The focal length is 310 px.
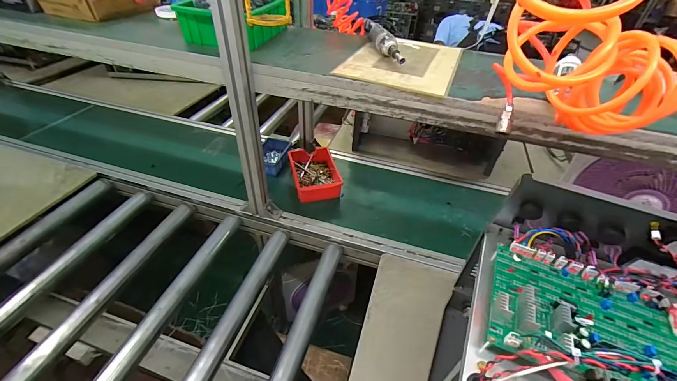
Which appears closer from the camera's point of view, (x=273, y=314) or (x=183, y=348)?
(x=183, y=348)

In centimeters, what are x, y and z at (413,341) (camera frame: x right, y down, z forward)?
(15.1, 30.2, 61.6)

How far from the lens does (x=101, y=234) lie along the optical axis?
76.7cm

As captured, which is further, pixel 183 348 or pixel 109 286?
pixel 183 348

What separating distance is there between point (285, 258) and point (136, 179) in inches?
22.05

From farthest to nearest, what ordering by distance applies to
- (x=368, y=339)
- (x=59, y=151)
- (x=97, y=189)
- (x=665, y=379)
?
(x=59, y=151)
(x=97, y=189)
(x=368, y=339)
(x=665, y=379)

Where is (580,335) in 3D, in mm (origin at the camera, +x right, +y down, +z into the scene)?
(269, 161, 342)

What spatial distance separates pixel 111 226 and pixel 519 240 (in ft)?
3.004

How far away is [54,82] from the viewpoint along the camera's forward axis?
1.508 meters

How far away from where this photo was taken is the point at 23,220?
0.773m

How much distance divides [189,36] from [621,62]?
2.445 feet

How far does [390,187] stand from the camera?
952 millimetres

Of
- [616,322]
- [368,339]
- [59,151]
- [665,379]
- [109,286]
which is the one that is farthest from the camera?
[59,151]

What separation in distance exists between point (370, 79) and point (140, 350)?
0.688 meters

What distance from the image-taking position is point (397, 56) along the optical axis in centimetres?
60.9

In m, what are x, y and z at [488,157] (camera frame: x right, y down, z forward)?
(0.509, -0.110, 1.047)

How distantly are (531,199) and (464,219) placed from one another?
1.413ft

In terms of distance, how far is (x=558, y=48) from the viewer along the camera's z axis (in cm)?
33.1

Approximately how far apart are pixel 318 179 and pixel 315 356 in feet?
1.832

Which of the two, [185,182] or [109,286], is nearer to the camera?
[109,286]

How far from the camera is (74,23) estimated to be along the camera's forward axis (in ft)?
2.395

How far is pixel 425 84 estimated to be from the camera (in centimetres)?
56.4

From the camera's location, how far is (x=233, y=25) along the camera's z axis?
0.534 metres
